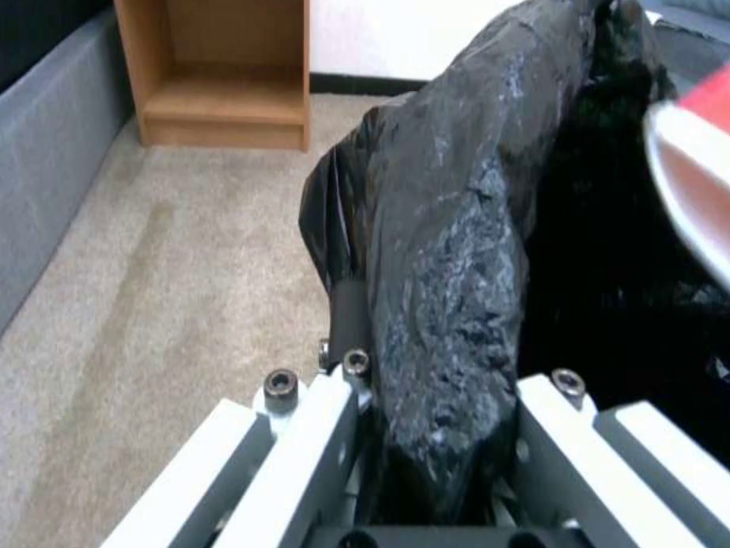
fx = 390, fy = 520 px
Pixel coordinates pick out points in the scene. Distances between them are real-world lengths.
Please determine how far apart the point at (389, 339) and the point at (208, 150) are. Roughly is fine. My estimate is 958 millimeters.
Give me the depth of the point at (389, 339). Roughly is fine. Roughly 89 millimeters.
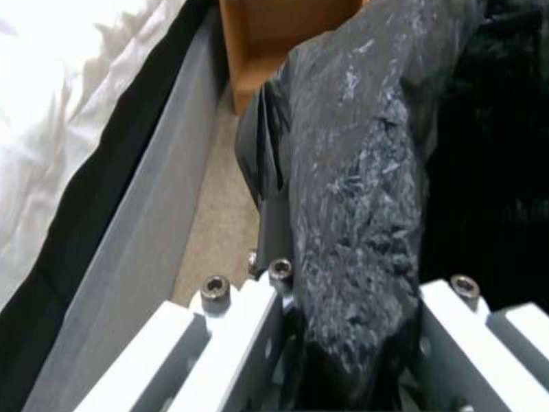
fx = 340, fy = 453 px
Please determine how far apart the point at (349, 57) and the point at (125, 18) are. Roughly is fine. My estimate is 472 millimeters.
Give me the depth of the point at (34, 207). Roughly is fine. Roughly 318 millimeters.
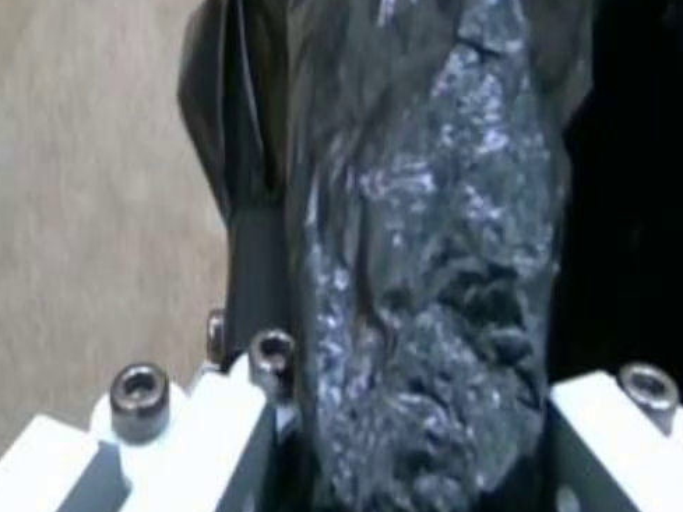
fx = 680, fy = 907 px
Please determine how far apart the point at (384, 190) and the point at (143, 137) are. Roughly is fine. My estimate is 453 millimeters.
Give me the depth of the point at (250, 401). Roughly is fine. Roughly 89 millimeters.
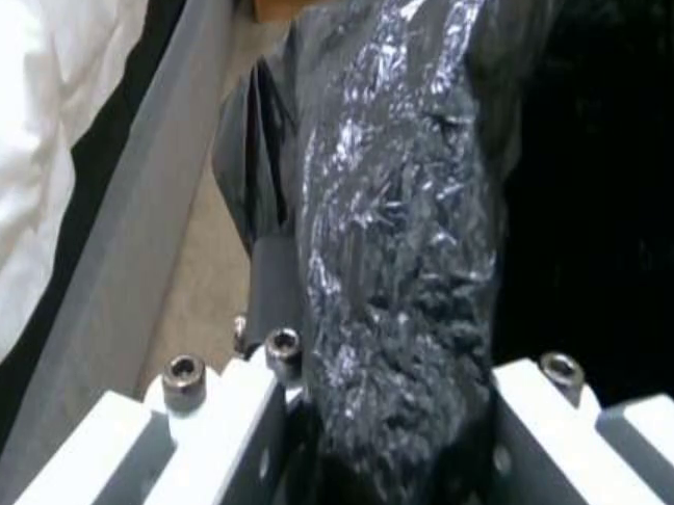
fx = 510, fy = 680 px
Please determine how far apart the point at (219, 499) and the point at (172, 434) are. Roughly is fine. My estimate is 23 millimeters.
Give me the depth of the point at (172, 434). Roughly is fine. Roughly 87 millimeters.
